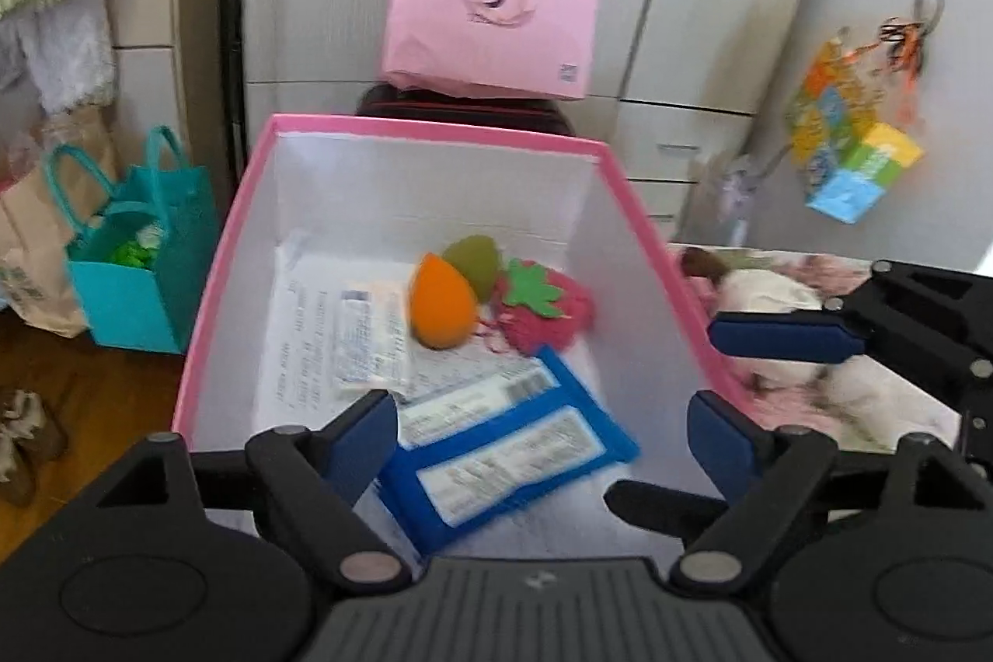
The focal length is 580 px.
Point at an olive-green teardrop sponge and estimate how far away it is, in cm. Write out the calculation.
Pixel: (472, 266)
Endpoints: (460, 239), (497, 284)
Size in pixels = sqrt((497 - 460)^2 + (284 - 239)^2) = 58 px
Actual size ≈ 3.5 cm
Distance = focal length * actual size / size in pixels = 580 * 3.5 / 58 = 35.0 cm
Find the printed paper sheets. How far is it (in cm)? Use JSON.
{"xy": [312, 330], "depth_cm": 32.6}
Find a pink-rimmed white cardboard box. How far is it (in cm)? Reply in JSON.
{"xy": [437, 127], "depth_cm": 32.9}
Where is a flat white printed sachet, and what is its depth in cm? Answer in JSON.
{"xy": [369, 341], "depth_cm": 30.3}
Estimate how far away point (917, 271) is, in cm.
17.6
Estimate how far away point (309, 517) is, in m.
0.068
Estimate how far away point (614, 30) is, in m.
1.006
